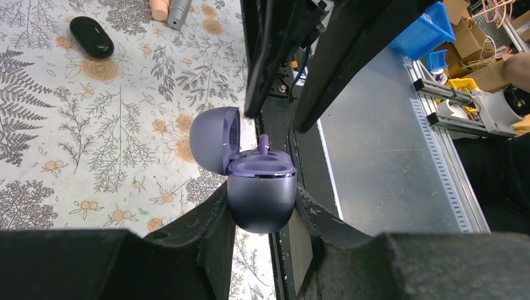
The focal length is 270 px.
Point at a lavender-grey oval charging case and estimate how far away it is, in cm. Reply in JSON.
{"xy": [258, 169], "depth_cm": 10.1}
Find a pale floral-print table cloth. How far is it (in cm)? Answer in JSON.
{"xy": [100, 170], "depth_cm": 32.8}
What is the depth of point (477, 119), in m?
0.84
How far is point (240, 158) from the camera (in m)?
0.11
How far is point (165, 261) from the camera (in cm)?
4.7
